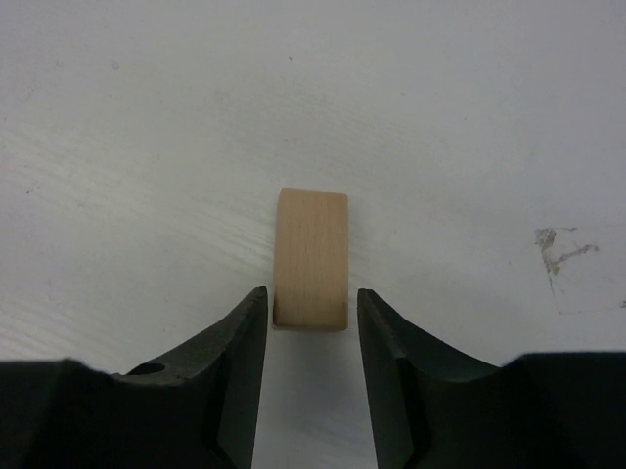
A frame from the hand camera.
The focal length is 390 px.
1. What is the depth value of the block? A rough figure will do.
148 mm
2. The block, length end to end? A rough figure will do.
53 mm
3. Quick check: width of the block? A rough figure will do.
27 mm
